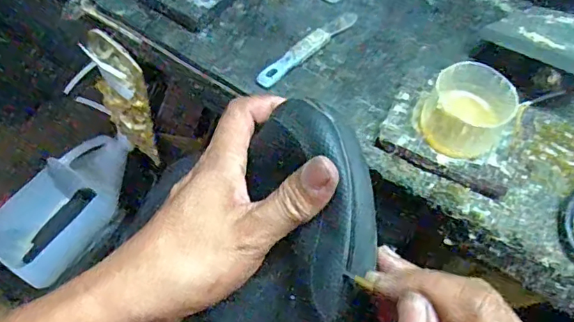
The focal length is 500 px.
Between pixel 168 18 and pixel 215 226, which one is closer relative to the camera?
pixel 215 226

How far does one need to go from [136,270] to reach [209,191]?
5.3 centimetres

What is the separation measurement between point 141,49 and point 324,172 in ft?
1.182

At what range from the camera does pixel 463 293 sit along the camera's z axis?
0.599 feet

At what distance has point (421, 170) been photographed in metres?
0.433

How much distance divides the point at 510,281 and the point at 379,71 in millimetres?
225

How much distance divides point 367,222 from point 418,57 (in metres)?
0.302

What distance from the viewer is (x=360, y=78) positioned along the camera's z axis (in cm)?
48.5

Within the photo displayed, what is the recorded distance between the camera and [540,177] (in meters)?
0.429

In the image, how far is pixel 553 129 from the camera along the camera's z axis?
0.455 m

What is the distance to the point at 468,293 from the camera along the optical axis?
0.597ft

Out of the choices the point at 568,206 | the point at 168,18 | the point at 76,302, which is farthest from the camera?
the point at 168,18

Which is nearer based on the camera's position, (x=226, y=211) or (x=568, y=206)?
(x=226, y=211)

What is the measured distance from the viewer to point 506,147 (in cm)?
43.2

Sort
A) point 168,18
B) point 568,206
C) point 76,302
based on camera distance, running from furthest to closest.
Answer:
point 168,18, point 568,206, point 76,302

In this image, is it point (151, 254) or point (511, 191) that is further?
point (511, 191)

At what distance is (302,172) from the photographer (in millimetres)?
251

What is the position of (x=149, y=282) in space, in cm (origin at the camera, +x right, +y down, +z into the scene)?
(-6.5, 5.7, 23.7)

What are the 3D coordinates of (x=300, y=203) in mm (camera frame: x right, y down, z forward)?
(7, 21, 250)

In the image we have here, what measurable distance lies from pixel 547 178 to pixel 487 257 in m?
0.086

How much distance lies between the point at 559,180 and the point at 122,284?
1.204 ft

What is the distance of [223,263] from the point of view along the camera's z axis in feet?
0.802

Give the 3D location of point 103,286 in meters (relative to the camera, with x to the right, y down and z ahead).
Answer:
(-0.087, 0.060, 0.239)
